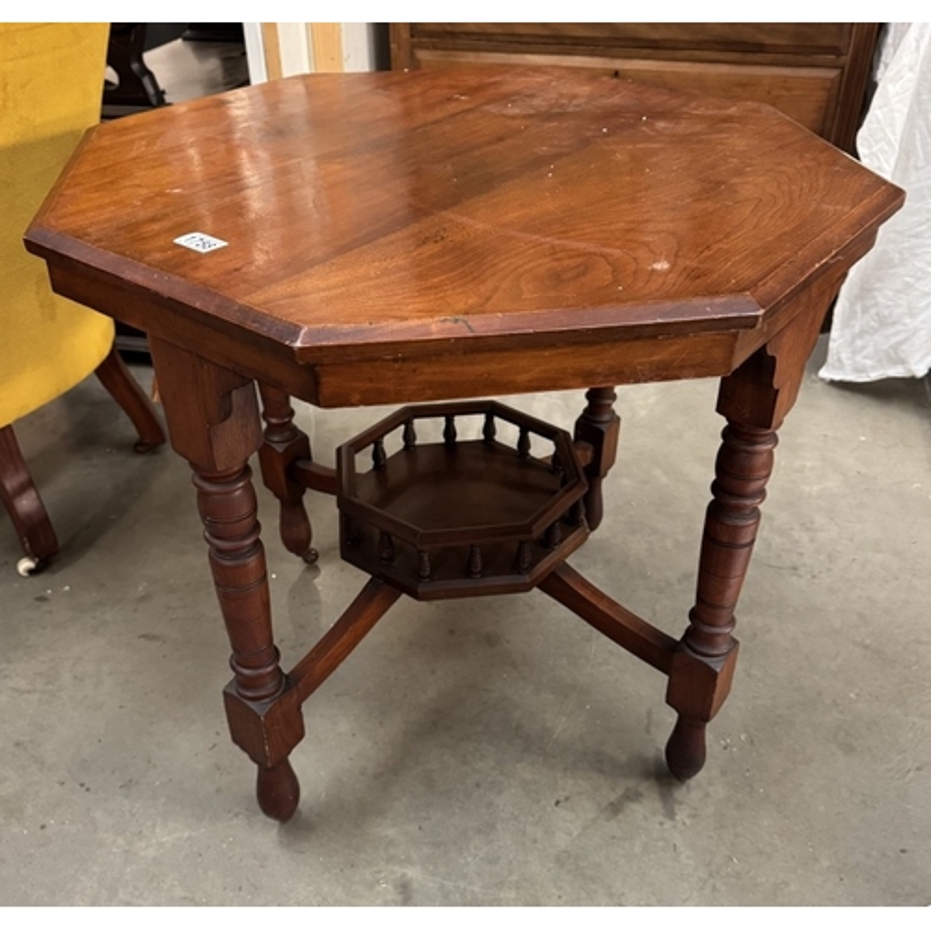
0.077 meters: is the table foot at pixel (278, 790) wider than that? (Y/N)
N
Check the length of the wooden tabletop. I need it in metres.
0.91
If I drew a straight line from the turned table leg at pixel (734, 524) to the wooden tabletop at pixel (458, 209), how long would it be (metres)?
0.47
Which of these is closer to the viewer: the wooden tabletop or the wooden cabinet?
wooden tabletop
